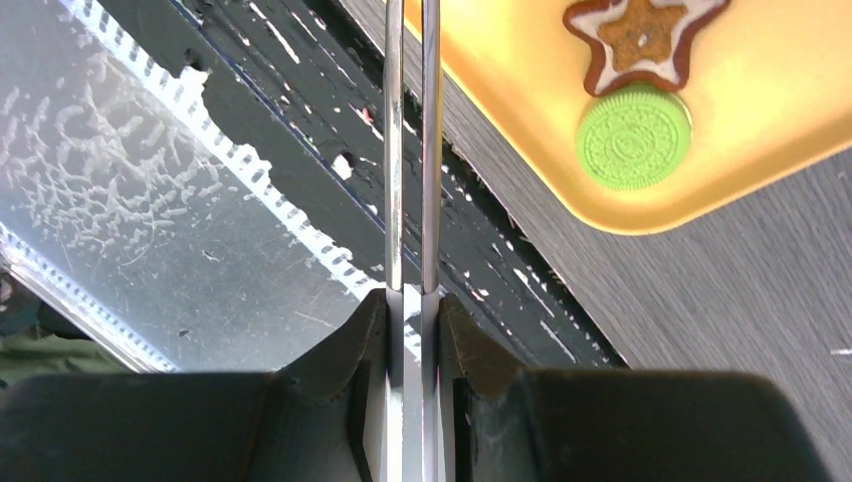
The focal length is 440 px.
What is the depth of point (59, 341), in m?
0.73
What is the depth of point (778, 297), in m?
0.20
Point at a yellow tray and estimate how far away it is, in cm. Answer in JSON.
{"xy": [768, 92], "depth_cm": 15.8}
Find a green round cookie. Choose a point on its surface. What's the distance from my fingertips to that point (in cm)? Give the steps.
Where the fingertips would meet: at (411, 299), depth ≈ 14.9 cm
Green round cookie: at (634, 135), depth ≈ 17.6 cm
Forward = object depth − fingertip depth = 17.6 − 14.9 = 2.7 cm
Right of the fingertips ≈ 9.0 cm
Down from the fingertips ≈ -6.3 cm
Straight-line distance = √(forward² + right² + down²) = √(2.7² + 9.0² + (-6.3)²) = 11.3 cm
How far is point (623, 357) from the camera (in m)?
0.26
